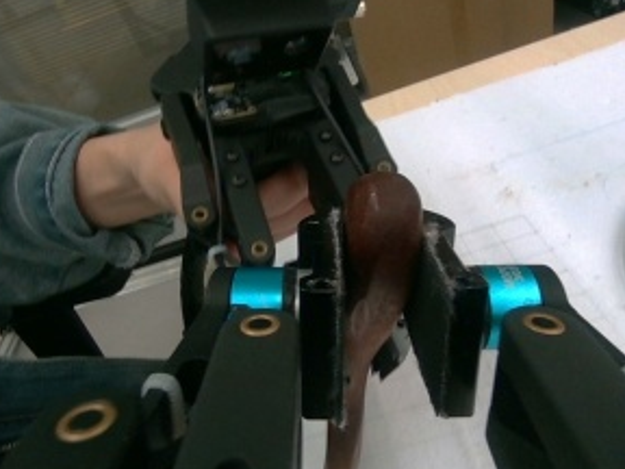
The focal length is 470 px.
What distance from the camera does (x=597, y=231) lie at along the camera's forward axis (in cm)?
30.8

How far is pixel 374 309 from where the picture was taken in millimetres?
98

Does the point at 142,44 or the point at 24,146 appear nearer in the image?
the point at 24,146

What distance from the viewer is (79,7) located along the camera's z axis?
2313 millimetres

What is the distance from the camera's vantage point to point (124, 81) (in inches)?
100.73

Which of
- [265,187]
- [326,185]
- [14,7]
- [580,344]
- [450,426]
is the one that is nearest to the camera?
[580,344]

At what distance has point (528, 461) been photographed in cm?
6.6

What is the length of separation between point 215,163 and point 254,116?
0.029 metres

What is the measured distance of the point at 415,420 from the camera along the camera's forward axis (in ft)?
0.832

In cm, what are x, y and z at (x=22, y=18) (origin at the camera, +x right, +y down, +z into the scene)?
(-135.2, -100.9, 221.1)

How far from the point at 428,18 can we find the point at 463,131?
5.161ft

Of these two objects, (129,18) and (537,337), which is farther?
(129,18)

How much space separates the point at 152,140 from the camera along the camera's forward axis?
23.6 cm

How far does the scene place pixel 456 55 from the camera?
1.884m

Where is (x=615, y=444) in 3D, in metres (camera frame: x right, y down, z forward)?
(0.031, 0.022, 0.048)

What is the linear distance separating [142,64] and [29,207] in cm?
256.6

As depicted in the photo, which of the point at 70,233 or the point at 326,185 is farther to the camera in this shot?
the point at 70,233

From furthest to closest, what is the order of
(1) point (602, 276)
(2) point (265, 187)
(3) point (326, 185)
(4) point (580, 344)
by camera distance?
(1) point (602, 276)
(2) point (265, 187)
(3) point (326, 185)
(4) point (580, 344)

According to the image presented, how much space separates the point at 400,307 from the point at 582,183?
31.1cm

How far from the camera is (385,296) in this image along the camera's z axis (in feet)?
0.317

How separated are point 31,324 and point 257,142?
382 millimetres

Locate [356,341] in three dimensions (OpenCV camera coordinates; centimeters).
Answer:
(1.0, 2.4, 10.5)

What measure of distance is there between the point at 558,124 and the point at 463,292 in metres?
0.394
